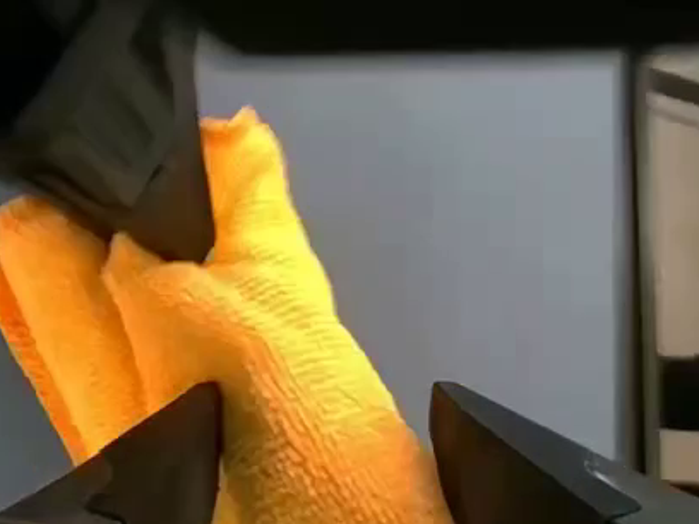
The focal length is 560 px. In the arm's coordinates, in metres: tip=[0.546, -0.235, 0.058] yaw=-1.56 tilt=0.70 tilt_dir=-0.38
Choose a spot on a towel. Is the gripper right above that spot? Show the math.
Towel: at (286, 427)
Going straight down, the gripper lands at: (325, 410)
Gap right in the picture ~ -0.010 m
Gap up in the picture ~ -0.004 m
Picture right, in the arm's axes = (cos(yaw), sin(yaw)) = (cos(-1.56), sin(-1.56)) = (0.011, -1.000)
Picture up, in the arm's axes = (-sin(yaw), cos(yaw)) = (1.000, 0.011)
Move = gap right * picture right + gap up * picture up = -0.010 * (0.011, -1.000) + (-0.004) * (1.000, 0.011) = (-0.004, 0.010) m
New position = tip + move = (0.546, -0.235) + (-0.004, 0.010) = (0.542, -0.225) m
Length of the move = sqrt((-0.004)**2 + 0.010**2) = 0.011 m
Lined up (within 0.02 m)? 0.011 < 0.02, so yes
